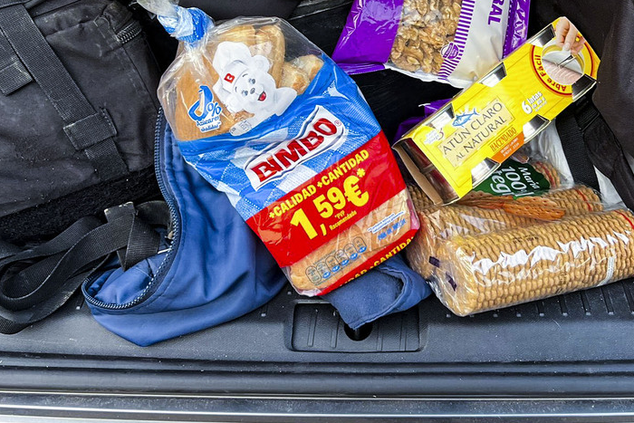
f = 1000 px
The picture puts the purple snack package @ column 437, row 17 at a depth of ninety-four centimetres.
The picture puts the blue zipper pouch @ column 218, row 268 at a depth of eighty-three centimetres.
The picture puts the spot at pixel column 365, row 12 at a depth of ninety-three centimetres.
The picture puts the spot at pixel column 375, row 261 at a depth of eighty-five centimetres.
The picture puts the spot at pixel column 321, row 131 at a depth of eighty-six centimetres.
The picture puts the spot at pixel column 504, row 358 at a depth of seventy-eight centimetres.
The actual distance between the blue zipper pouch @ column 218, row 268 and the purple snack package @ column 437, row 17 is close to thirty-one centimetres.
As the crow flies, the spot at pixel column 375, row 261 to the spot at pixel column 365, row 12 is twenty-three centimetres.
